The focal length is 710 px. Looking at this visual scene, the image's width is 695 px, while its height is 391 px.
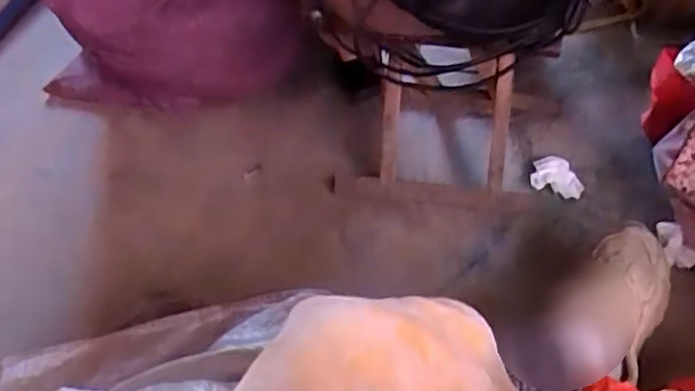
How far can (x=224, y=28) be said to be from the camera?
3.611ft

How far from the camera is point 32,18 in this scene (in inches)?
56.17

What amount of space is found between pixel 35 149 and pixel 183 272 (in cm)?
45.7

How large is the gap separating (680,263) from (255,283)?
56.6cm

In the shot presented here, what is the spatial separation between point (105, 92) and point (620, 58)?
0.94 m

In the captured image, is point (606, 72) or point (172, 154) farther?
point (606, 72)

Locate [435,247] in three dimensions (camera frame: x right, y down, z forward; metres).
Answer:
(0.119, 0.070, 0.952)

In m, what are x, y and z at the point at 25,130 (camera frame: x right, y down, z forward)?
(-0.615, -0.125, 1.353)

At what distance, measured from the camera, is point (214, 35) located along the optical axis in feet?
3.65

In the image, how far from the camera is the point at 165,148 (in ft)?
3.72

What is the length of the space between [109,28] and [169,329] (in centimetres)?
46.0

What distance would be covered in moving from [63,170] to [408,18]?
712 mm

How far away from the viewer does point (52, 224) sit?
1132mm

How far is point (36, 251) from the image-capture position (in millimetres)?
1095

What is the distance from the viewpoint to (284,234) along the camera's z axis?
3.333 ft

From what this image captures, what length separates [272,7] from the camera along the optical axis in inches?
42.11

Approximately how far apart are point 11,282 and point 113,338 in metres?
0.27

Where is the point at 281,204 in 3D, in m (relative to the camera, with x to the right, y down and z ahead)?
(-0.102, 0.014, 1.092)

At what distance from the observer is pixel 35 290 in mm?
1031

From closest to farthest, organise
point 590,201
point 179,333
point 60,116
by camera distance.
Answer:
point 179,333 < point 590,201 < point 60,116

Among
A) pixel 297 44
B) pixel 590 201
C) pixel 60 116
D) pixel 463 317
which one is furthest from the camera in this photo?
pixel 60 116

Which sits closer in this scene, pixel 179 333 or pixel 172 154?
pixel 179 333

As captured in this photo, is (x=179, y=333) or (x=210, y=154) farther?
(x=210, y=154)
